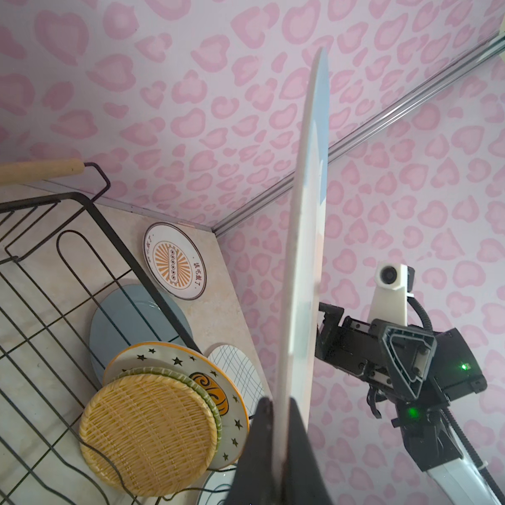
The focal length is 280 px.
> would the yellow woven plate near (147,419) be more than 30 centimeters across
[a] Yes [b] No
[b]
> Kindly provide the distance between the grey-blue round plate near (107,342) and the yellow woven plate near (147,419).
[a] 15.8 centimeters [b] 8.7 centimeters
[a]
